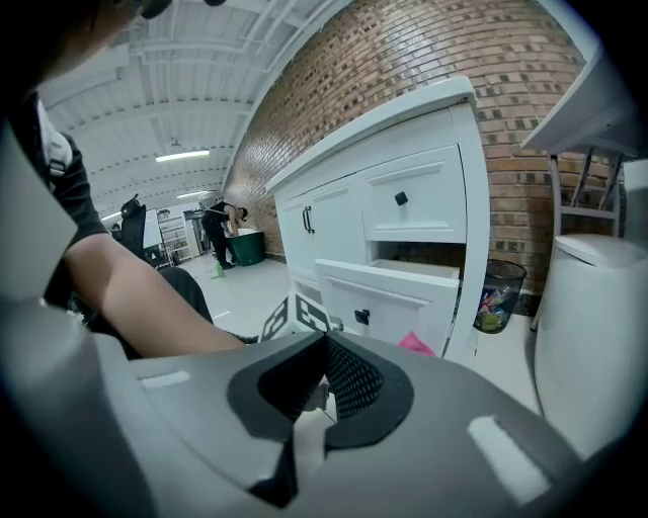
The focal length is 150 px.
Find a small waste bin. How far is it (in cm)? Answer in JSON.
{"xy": [248, 245], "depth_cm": 228.2}
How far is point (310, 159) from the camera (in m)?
0.520
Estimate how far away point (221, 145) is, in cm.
261.5
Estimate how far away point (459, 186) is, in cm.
25.5
